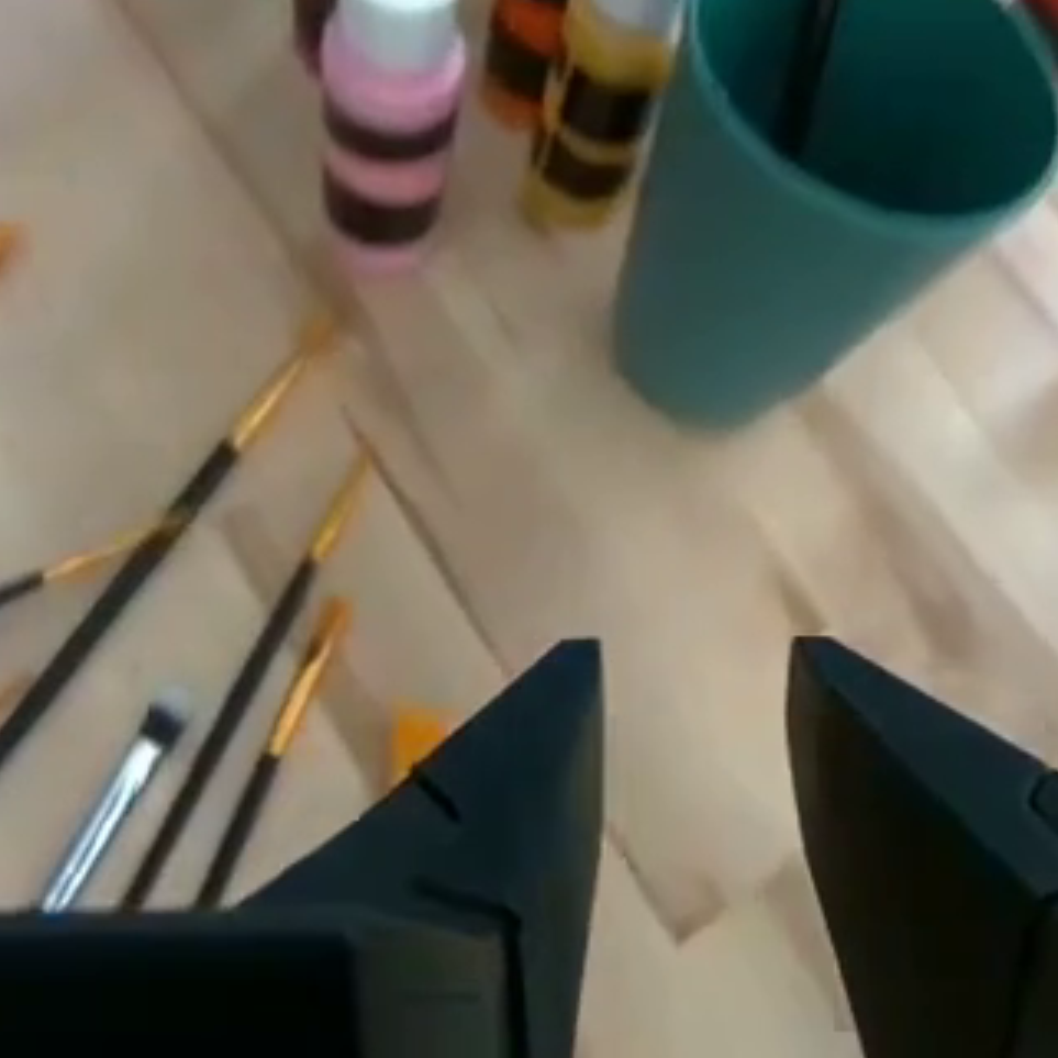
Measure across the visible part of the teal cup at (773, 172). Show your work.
Real size: about 7.4 cm
Edges: (653, 142), (995, 230)
Size in pixels = sqrt((995 - 653)^2 + (230 - 142)^2) = 353 px
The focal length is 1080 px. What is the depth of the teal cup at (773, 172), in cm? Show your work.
Distance from the camera = focal length * real size / size in pixels = 1080 * 7.4 / 353 = 22.6 cm
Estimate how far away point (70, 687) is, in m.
0.254
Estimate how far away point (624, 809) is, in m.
0.275
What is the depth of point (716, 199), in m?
0.219
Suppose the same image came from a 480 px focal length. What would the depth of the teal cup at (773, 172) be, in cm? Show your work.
Distance from the camera = focal length * real size / size in pixels = 480 * 7.4 / 353 = 10.1 cm
